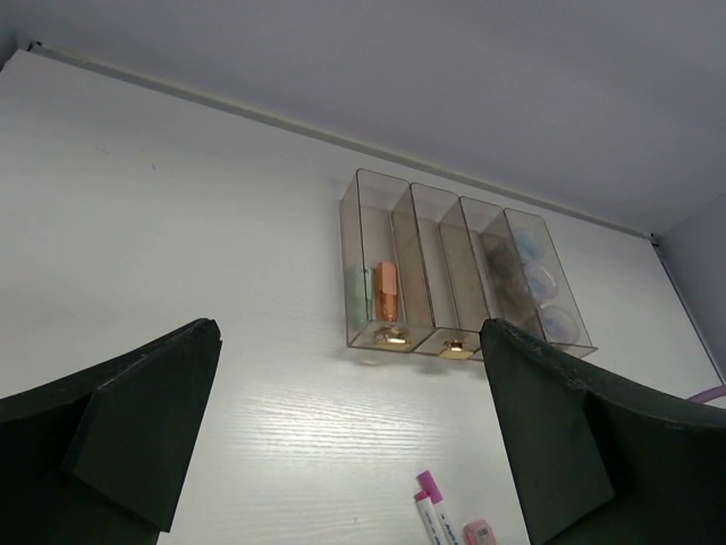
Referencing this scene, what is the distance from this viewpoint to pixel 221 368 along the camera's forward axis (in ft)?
1.372

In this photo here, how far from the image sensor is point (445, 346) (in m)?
0.501

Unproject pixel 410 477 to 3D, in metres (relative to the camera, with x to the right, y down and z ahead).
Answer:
(0.043, 0.196, 0.436)

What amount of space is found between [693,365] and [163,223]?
32.63 inches

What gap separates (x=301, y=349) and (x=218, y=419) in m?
0.108

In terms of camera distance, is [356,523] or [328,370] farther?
[328,370]

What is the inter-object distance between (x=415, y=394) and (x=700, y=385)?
0.532 meters

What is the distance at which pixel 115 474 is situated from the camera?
91 mm

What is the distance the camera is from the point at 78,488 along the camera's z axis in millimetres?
80

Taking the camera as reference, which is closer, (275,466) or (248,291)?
(275,466)

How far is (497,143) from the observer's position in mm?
740

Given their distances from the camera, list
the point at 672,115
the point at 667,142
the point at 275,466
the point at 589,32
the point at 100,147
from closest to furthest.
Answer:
the point at 275,466
the point at 100,147
the point at 589,32
the point at 672,115
the point at 667,142

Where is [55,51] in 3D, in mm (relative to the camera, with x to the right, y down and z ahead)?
(-405, -296, 572)

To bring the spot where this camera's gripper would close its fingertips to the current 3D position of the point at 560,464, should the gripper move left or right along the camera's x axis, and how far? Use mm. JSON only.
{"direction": "right", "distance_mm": 46}

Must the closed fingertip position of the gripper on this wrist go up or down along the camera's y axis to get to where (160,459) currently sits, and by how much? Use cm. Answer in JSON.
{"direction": "down", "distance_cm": 2.9}

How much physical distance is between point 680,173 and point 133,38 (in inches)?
36.29

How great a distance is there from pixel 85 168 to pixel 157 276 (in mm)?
154

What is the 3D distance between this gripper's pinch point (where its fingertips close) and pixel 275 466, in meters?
0.293

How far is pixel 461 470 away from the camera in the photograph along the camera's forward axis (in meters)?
0.462

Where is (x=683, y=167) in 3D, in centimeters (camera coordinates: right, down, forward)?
(57.5, -20.2, 79.6)

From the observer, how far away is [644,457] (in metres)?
0.062

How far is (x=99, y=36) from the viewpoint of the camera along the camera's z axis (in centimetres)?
57.1

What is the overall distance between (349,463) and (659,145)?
2.423 feet

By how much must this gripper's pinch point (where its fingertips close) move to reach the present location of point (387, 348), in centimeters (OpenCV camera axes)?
(2.9, 6.0, 34.3)

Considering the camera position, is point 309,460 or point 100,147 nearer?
point 309,460

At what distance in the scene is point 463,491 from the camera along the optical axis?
0.451 metres

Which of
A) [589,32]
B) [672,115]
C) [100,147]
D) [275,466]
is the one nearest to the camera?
[275,466]
